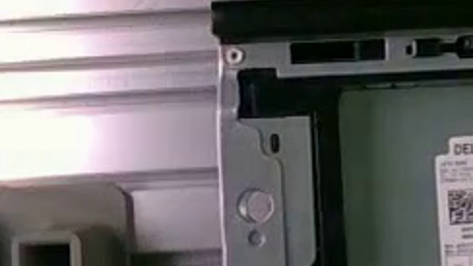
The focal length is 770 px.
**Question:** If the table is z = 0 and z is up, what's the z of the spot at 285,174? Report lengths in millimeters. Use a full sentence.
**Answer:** Relative to the table, the height of the spot at 285,174 is 167 millimetres.

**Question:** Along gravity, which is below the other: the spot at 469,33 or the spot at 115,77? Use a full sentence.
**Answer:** Of the spot at 469,33 and the spot at 115,77, the spot at 115,77 is lower.

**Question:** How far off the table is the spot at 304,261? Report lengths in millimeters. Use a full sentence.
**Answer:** Relative to the table, the height of the spot at 304,261 is 166 millimetres.

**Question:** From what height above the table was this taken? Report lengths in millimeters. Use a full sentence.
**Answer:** The camera is 380 millimetres above the table.

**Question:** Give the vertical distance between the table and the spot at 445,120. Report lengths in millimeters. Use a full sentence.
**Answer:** The spot at 445,120 is 156 millimetres above the table.

